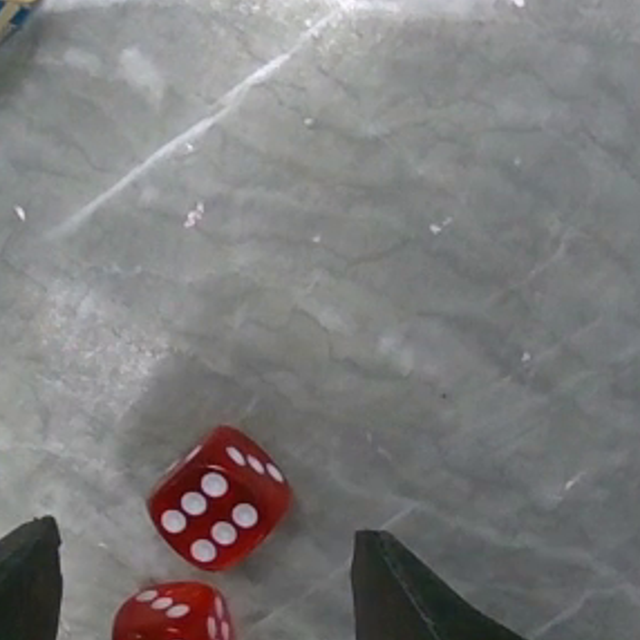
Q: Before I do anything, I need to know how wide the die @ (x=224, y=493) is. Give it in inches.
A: 0.8
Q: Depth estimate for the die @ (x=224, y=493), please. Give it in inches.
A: 6.0
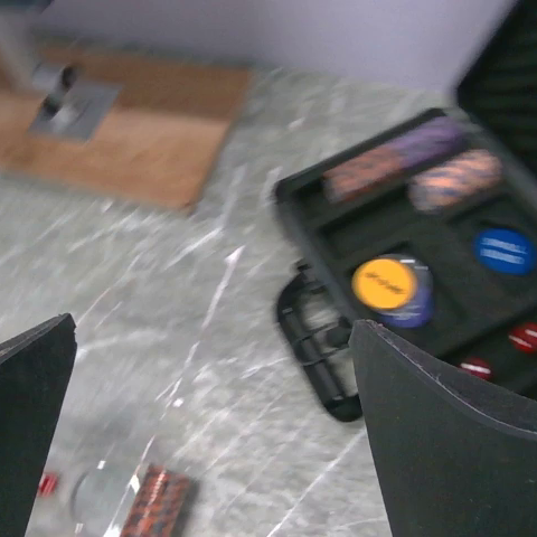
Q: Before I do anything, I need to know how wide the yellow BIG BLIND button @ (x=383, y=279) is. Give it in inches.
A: 2.1
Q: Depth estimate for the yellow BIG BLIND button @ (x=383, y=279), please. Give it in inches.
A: 17.0
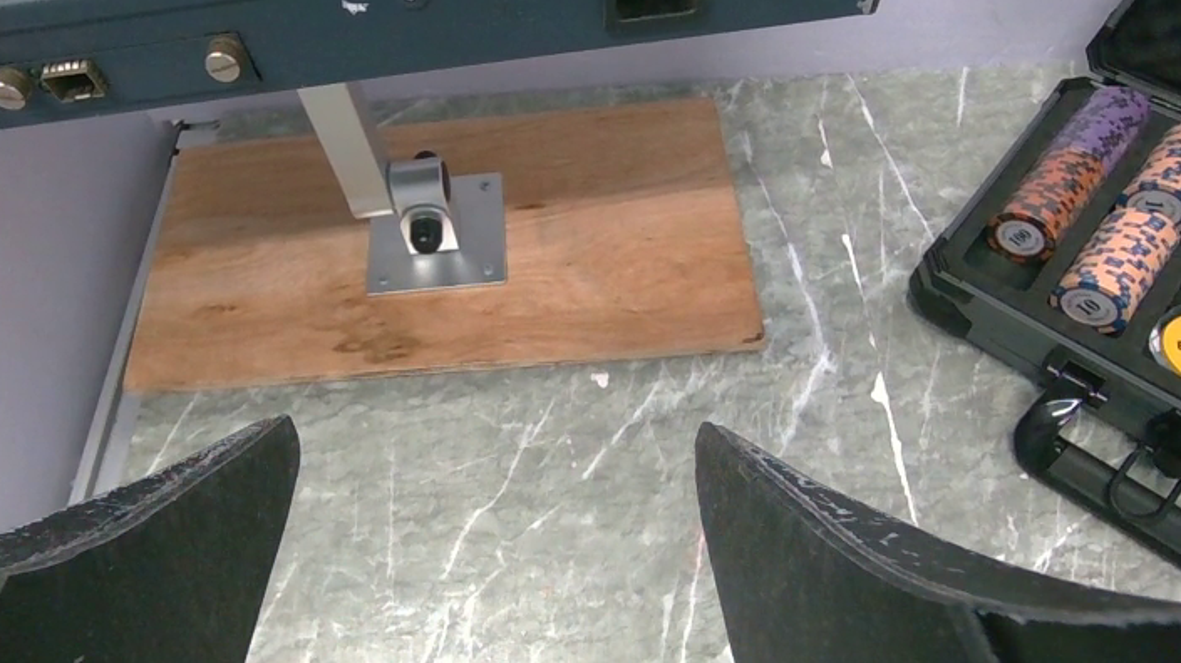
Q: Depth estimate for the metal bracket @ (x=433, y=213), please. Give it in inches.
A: 18.9
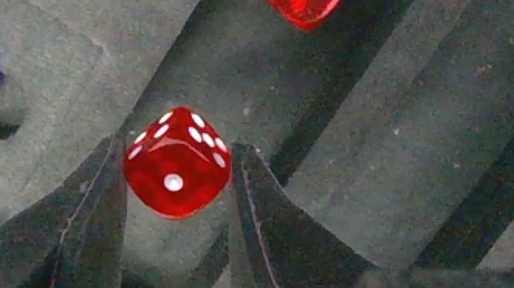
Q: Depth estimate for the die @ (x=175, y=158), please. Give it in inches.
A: 5.5
